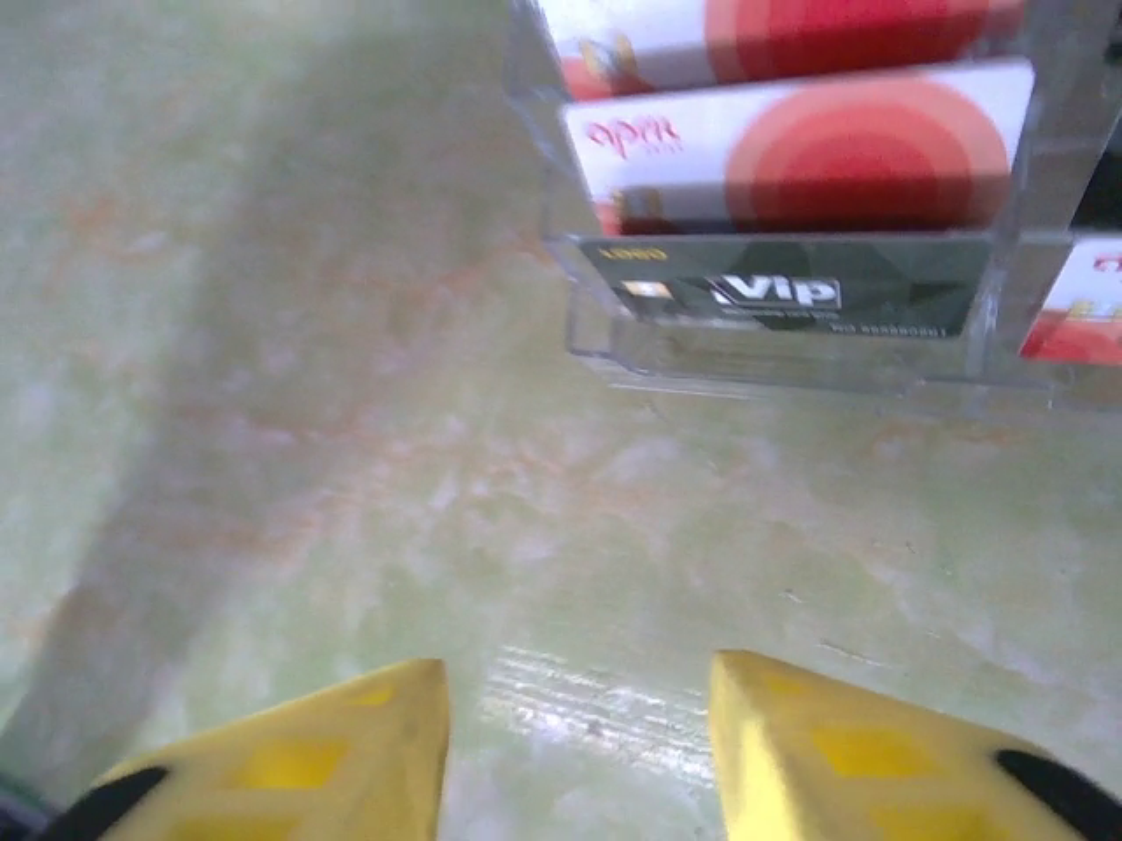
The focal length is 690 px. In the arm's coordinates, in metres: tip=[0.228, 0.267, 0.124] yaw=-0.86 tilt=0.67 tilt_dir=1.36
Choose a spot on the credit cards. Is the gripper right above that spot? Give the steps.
Credit cards: at (789, 167)
Going straight down, the gripper lands at: (749, 577)
Gap right in the picture ≈ 0.024 m
Gap up in the picture ≈ 0.091 m
Picture right, in the arm's axes = (cos(yaw), sin(yaw)) = (cos(-0.86), sin(-0.86)) = (0.652, -0.758)
Picture up, in the arm's axes = (-sin(yaw), cos(yaw)) = (0.758, 0.652)
Move = gap right × picture right + gap up × picture up = 0.024 × (0.652, -0.758) + 0.091 × (0.758, 0.652) = (0.085, 0.041) m
Goal = tip + move = (0.228, 0.267) + (0.085, 0.041) = (0.313, 0.308) m
Distance to move = √(0.085² + 0.041²) = 0.094 m
Lined up (within 0.02 m)? 0.094 ≥ 0.02, so no
